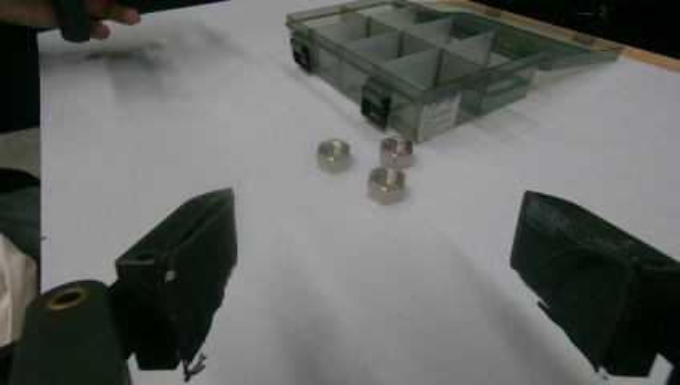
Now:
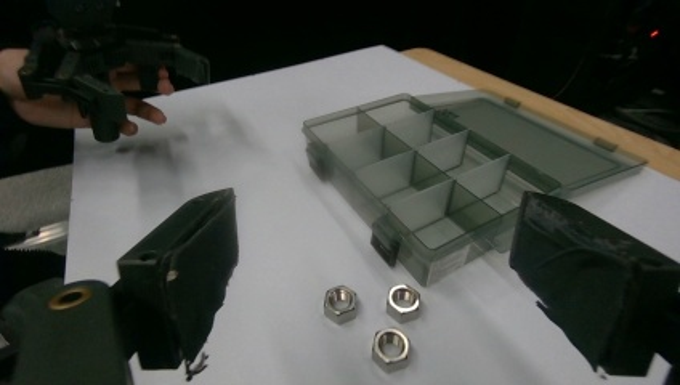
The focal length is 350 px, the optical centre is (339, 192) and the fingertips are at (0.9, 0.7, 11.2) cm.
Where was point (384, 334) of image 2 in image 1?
[379, 170]
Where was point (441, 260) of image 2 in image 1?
[433, 108]
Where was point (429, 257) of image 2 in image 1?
[420, 99]
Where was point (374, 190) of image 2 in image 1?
[362, 56]
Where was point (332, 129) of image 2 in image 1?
[317, 21]
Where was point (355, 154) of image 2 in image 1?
[341, 36]
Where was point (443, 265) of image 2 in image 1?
[434, 117]
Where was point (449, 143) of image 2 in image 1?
[435, 26]
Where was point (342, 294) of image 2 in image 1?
[334, 145]
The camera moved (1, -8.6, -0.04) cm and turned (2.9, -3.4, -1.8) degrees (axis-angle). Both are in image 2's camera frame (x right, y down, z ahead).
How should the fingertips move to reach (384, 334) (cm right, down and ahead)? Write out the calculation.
Same point in image 1: (379, 170)
Lens distortion: small
Without the rotation = (379, 170) rotated by (-2.9, 3.4, 1.8) degrees = (401, 189)
Shift in y = 189 - 334 = -145 px
Pixels from centre = 189 - 192 = -3 px
Depth = (focal length · move down - pixels from centre · move ahead) / shift = (350 · (-8.6) - (-3) · (-0.04)) / (-145) = (-3010 - 0.12) / (-145) = -3010.12 / (-145) = 20.8 cm
Right of the camera = (x - centre x) · depth / focal length = (384 - 339) · 20.8 / 350 = 2.7 cm
Down from the camera = (y - centre y) · depth / focal length = (334 - 192) · 20.8 / 350 = 8.4 cm
Offset = (right, down, depth) - fingertips = (2.7, 8.4, 20.8) - (0.9, 0.7, 11.2) = (1.8, 7.7, 9.6) cm
If I closed now, would that point be between the fingertips? no
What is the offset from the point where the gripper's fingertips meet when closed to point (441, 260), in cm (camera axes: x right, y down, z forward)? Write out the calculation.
Same point in image 1: (433, 108)
Lens distortion: small
Without the rotation = (433, 108) rotated by (-2.9, 3.4, 1.8) degrees = (457, 129)
Shift in y = 129 - 260 = -131 px
Pixels from centre = 129 - 192 = -63 px
Depth = (focal length · move down - pixels from centre · move ahead) / shift = (350 · (-8.6) - (-63) · (-0.04)) / (-131) = (-3010 - 2.52) / (-131) = -3012.52 / (-131) = 23.0 cm
Right of the camera = (x - centre x) · depth / focal length = (441 - 339) · 23.0 / 350 = 6.7 cm
Down from the camera = (y - centre y) · depth / focal length = (260 - 192) · 23.0 / 350 = 4.5 cm
Offset = (right, down, depth) - fingertips = (6.7, 4.5, 23.0) - (0.9, 0.7, 11.2) = (5.8, 3.8, 11.8) cm
If I closed now, would that point be between the fingertips? no
